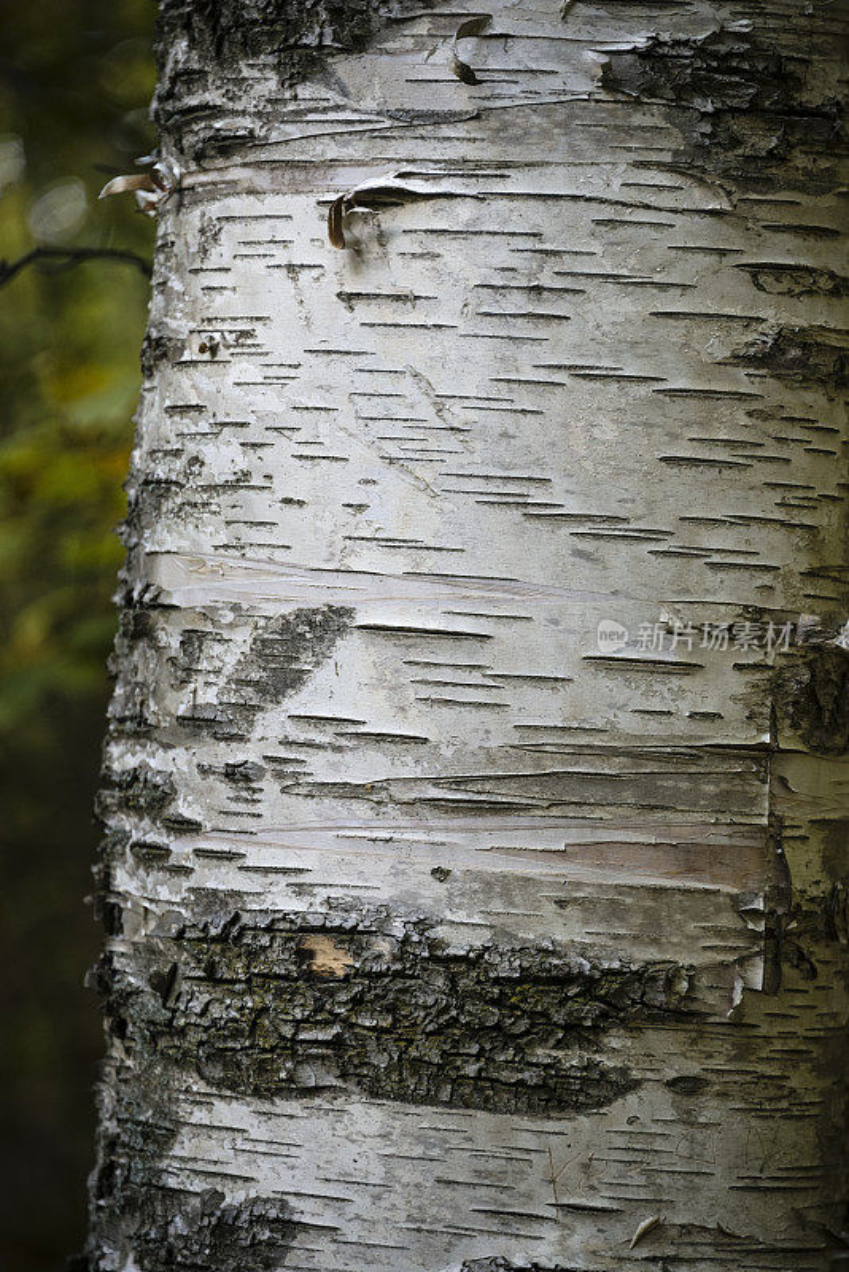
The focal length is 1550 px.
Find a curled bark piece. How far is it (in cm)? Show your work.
Pixel: (371, 202)
Opposite edges: (328, 220), (447, 191)
Apparent span = sqrt((447 - 328)**2 + (220 - 191)**2) = 122 px
Actual span ~ 5.0 cm
Distance = focal length * actual span / apparent span = 1550 * 5.0 / 122 = 63.5 cm
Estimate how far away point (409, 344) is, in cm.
63.1
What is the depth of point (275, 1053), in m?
0.637
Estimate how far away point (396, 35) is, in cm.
63.8
